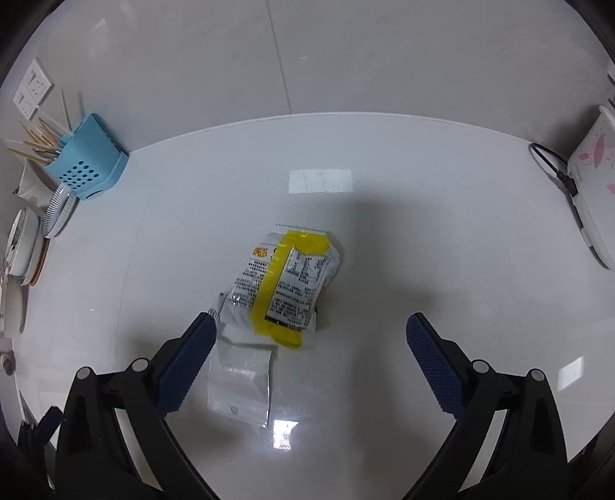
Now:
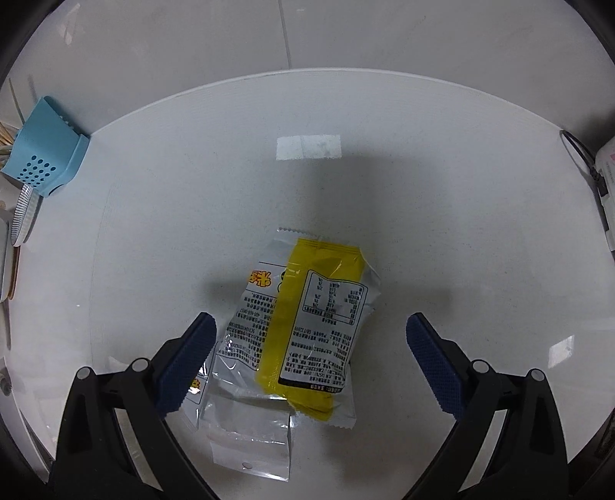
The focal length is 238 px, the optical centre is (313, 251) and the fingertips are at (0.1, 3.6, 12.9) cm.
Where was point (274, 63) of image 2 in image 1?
[279, 108]
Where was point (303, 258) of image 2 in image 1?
[289, 241]
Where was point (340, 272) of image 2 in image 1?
[313, 249]
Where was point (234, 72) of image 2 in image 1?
[250, 114]
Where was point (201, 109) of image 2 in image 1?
[224, 142]
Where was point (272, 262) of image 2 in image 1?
[269, 243]
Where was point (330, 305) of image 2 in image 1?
[304, 270]
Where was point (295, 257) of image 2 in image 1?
[284, 241]
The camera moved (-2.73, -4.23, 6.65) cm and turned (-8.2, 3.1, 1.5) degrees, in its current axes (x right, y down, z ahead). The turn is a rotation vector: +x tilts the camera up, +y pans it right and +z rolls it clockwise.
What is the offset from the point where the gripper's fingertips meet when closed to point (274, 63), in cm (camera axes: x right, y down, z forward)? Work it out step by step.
In image 1: (279, 108)
Lens distortion: too large to triangulate
Estimated depth ~ 18.4 cm
Right of the camera ~ -4.0 cm
Down from the camera ~ -19.1 cm
Offset = (right, down, depth) - fingertips = (-4.0, -19.1, 18.4) - (0.1, 3.6, 12.9) = (-4.1, -22.7, 5.5) cm
Would the fingertips close on that exact spot? no
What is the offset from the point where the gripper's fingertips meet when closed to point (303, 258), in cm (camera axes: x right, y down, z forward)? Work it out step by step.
In image 1: (289, 241)
Lens distortion: small
With the camera's turn undone = (289, 241) rotated by (8.2, -3.1, -1.5) degrees = (275, 207)
Parallax in y = 207 - 258 = -51 px
Pixels from centre = 207 - 251 = -44 px
Depth = (focal length * move down - pixels from centre * move ahead) / parallax = (238 * (-4.23) - (-44) * 6.65) / (-51) = (-1006.74 - (-292.6)) / (-51) = -714.14 / (-51) = 14.0 cm
Right of the camera = (x - centre x) * depth / focal length = (303 - 313) * 14.0 / 238 = -0.6 cm
Down from the camera = (y - centre y) * depth / focal length = (258 - 251) * 14.0 / 238 = 0.4 cm
Offset = (right, down, depth) - fingertips = (-0.6, 0.4, 14.0) - (0.1, 3.6, 12.9) = (-0.7, -3.2, 1.1) cm
Would the fingertips close on that exact spot? no
